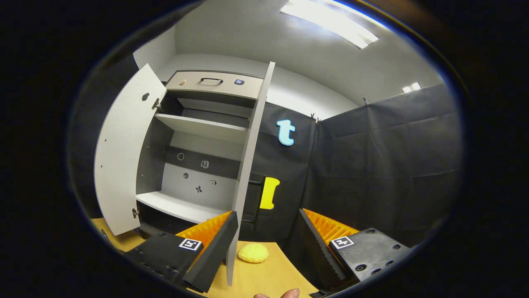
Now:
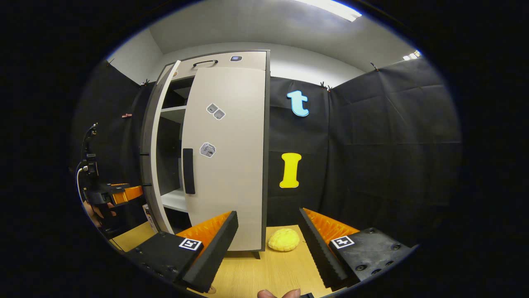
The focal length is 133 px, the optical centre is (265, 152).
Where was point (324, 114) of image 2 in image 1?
[308, 146]
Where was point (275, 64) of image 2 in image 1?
[272, 89]
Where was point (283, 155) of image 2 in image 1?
[263, 179]
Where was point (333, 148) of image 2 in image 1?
[311, 177]
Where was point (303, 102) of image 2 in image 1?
[290, 131]
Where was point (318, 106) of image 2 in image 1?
[304, 137]
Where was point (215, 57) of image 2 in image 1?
[221, 76]
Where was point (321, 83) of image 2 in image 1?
[311, 115]
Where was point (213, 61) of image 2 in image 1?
[218, 80]
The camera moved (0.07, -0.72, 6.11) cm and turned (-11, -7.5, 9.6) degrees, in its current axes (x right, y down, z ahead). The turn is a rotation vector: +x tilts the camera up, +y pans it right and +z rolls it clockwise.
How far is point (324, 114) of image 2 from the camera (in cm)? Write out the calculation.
Same point in image 1: (308, 146)
Lens distortion: too large to triangulate
Depth ≈ 115.1 cm
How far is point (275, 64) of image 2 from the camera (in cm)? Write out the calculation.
Same point in image 1: (272, 89)
Lens distortion: too large to triangulate
Depth ≈ 131.1 cm
